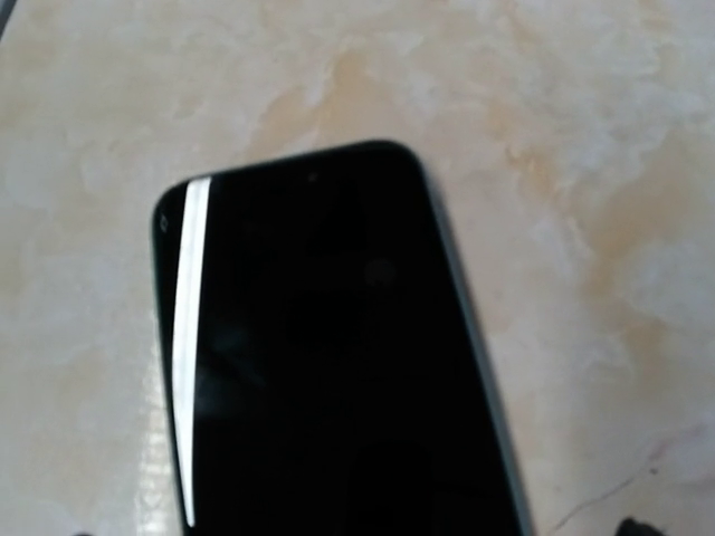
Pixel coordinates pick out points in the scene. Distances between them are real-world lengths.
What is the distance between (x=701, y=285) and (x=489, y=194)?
6.2cm

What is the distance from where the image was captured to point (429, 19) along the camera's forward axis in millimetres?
176

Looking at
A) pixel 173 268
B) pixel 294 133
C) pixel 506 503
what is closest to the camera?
pixel 506 503

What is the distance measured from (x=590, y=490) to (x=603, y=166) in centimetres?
8.8

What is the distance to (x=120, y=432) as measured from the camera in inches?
5.03

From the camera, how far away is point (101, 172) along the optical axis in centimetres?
15.6

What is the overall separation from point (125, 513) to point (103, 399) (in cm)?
2.8

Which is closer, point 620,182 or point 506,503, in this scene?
point 506,503

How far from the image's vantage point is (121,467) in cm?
12.4

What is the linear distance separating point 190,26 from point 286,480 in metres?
0.146

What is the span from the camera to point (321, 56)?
17.0cm

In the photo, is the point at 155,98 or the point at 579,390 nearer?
the point at 579,390

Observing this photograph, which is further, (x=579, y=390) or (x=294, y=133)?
(x=294, y=133)

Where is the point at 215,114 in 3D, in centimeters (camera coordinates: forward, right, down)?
(16.3, -4.0, -4.6)

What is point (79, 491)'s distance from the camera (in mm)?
122

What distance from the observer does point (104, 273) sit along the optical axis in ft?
0.473

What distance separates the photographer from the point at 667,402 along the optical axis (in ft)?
0.414

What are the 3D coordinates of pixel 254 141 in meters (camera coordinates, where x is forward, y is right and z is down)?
(0.159, -0.028, -0.036)

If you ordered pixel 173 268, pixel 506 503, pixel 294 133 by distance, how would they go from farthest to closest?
pixel 294 133 > pixel 173 268 > pixel 506 503

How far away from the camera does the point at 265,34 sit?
175mm

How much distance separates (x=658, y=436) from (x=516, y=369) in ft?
0.127

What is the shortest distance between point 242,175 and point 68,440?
0.260ft

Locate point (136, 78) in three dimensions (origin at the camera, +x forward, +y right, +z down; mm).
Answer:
(170, -68, -60)
